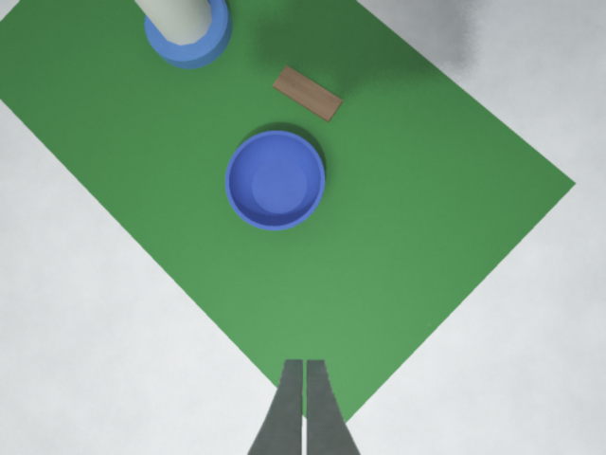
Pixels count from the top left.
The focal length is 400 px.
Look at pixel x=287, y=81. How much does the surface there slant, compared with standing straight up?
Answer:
90°.
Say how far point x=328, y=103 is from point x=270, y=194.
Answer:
109 millimetres.
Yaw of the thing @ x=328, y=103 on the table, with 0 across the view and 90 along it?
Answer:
35°.
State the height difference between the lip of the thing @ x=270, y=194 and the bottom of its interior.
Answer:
29 millimetres.
